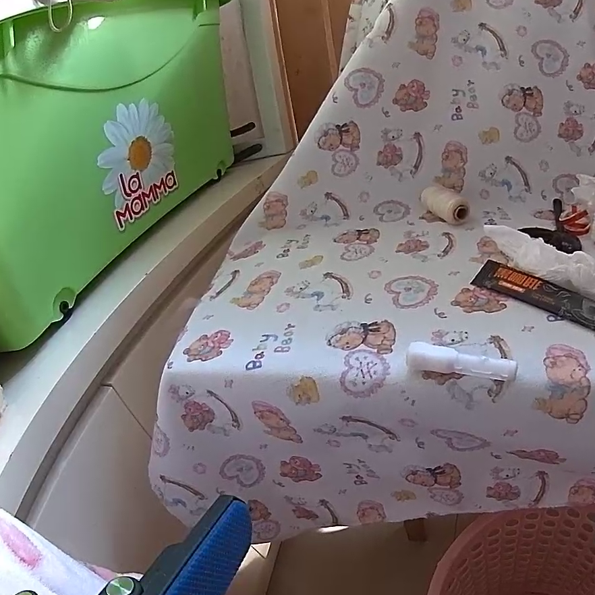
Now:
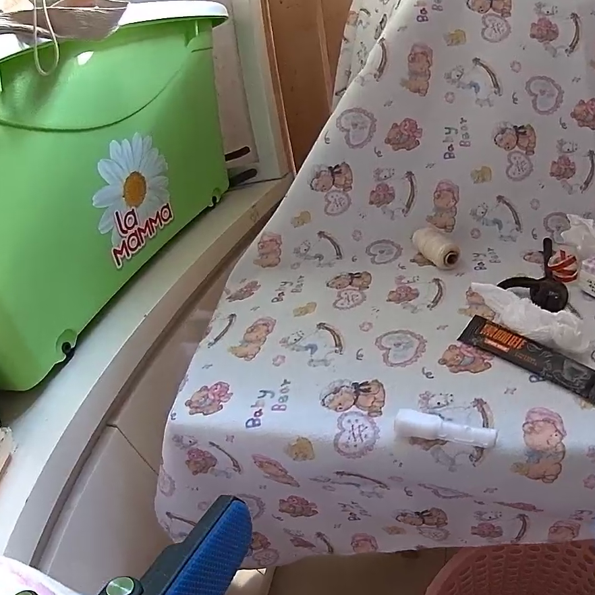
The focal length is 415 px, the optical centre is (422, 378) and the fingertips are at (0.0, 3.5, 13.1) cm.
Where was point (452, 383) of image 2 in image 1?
[466, 322]
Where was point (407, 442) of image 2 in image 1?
[420, 377]
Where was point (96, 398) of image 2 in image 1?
[91, 354]
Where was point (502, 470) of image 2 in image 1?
[523, 407]
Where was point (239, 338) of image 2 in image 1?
[243, 291]
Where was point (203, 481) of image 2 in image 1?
[199, 439]
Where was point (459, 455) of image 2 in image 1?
[477, 390]
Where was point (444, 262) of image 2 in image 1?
[453, 217]
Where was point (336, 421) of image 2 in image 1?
[344, 359]
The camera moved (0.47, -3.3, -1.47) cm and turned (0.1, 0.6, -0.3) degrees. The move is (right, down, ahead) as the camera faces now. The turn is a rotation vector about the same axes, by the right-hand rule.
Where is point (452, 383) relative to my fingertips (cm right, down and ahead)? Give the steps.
Match in image 1: (466, 322)
Lens distortion: small
Without the rotation = (466, 322) rotated by (-0.1, -0.6, 0.3) degrees = (462, 323)
Disparity in y = 323 - 383 = -60 px
Pixels from centre = 323 - 378 = -55 px
Depth = (focal length * move down - pixels from centre * move ahead) / disparity = (415 * (-3.3) - (-55) * (-1.47)) / (-60) = (-1369.5 - 80.85) / (-60) = -1450.35 / (-60) = 24.2 cm
Right of the camera = (x - centre x) * depth / focal length = (452 - 422) * 24.2 / 415 = 1.7 cm
Down from the camera = (y - centre y) * depth / focal length = (383 - 378) * 24.2 / 415 = 0.3 cm
Offset = (right, down, depth) - fingertips = (1.7, 0.3, 24.2) - (0.0, 3.5, 13.1) = (1.7, -3.2, 11.1) cm
Between the fingers? no
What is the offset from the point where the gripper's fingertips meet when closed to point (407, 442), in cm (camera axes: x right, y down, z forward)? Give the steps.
Match in image 1: (420, 377)
Lens distortion: small
Without the rotation = (420, 377) rotated by (-0.1, -0.6, 0.3) degrees = (416, 378)
Disparity in y = 378 - 442 = -64 px
Pixels from centre = 378 - 378 = 0 px
Depth = (focal length * move down - pixels from centre * move ahead) / disparity = (415 * (-3.3) - 0 * (-1.47)) / (-64) = (-1369.5 - 0) / (-64) = -1369.5 / (-64) = 21.4 cm
Right of the camera = (x - centre x) * depth / focal length = (407 - 422) * 21.4 / 415 = -0.8 cm
Down from the camera = (y - centre y) * depth / focal length = (442 - 378) * 21.4 / 415 = 3.3 cm
Offset = (right, down, depth) - fingertips = (-0.8, 3.3, 21.4) - (0.0, 3.5, 13.1) = (-0.8, -0.2, 8.3) cm
Between the fingers? no
